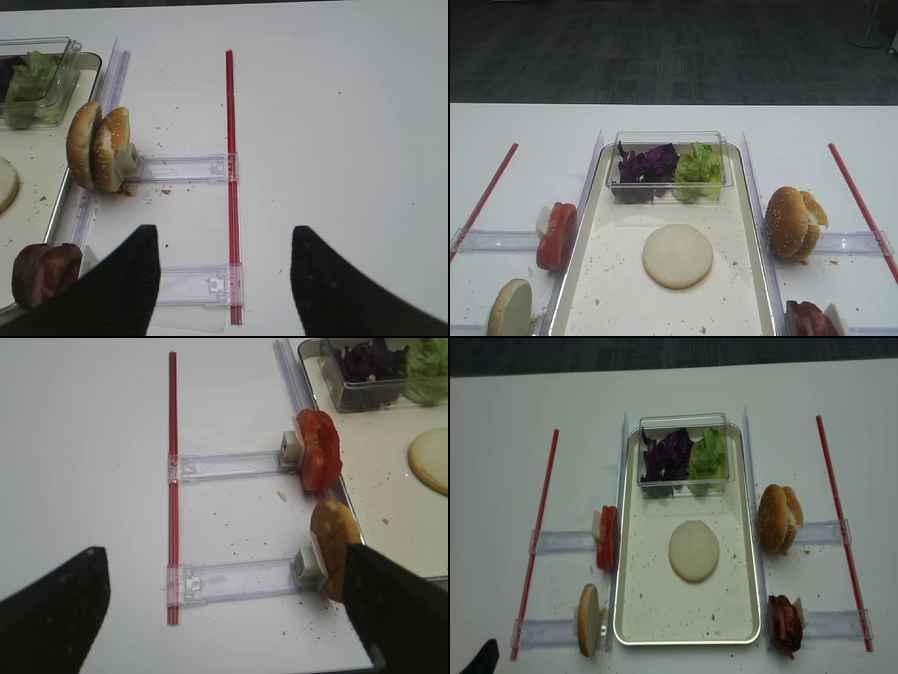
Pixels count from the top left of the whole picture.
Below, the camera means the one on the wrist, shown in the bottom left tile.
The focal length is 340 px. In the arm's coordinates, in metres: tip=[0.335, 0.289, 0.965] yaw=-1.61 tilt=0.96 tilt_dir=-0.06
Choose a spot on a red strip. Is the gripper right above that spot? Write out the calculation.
Red strip: pixel (174, 506)
Going straight down, the gripper lands at: (219, 657)
Offset right in the image: about -0.049 m
Offset up in the image: about 0.151 m
Image right, in the arm's axes = (cos(yaw), sin(yaw)) = (cos(-1.61), sin(-1.61)) = (-0.039, -0.999)
Image up, in the arm's axes = (-sin(yaw), cos(yaw)) = (0.999, -0.039)
Move = offset right * image right + offset up * image up = -0.049 * (-0.039, -0.999) + 0.151 * (0.999, -0.039) = (0.153, 0.043) m
Goal = tip + move = (0.335, 0.289) + (0.153, 0.043) = (0.488, 0.332) m
Distance to move = sqrt(0.153^2 + 0.043^2) = 0.159 m
Lined up (within 0.02 m)? 0.159 >= 0.02, so no
